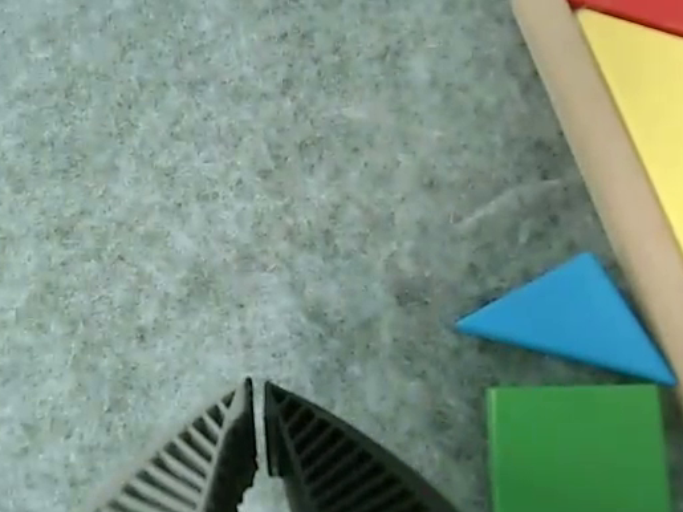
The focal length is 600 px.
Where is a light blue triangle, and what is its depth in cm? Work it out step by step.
Position in the image: (570, 324)
Opposite edges: (565, 357), (592, 253)
Apparent size = sqrt((592 - 565)**2 + (357 - 253)**2) = 107 px
Actual size ~ 2.4 cm
Depth = focal length * actual size / apparent size = 600 * 2.4 / 107 = 13.5 cm
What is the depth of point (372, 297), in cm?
15.1
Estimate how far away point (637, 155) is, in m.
0.14
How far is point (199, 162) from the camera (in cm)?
16.8
